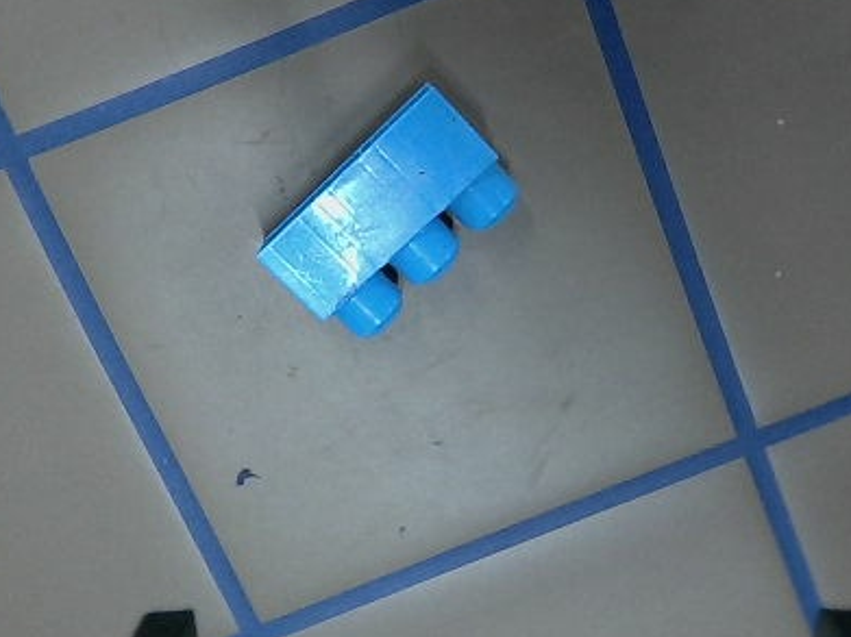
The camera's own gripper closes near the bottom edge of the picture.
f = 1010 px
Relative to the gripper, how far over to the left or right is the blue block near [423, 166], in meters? 0.02 meters left
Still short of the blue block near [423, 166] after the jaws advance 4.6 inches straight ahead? Yes
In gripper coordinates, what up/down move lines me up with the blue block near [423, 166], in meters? 0.07 meters up
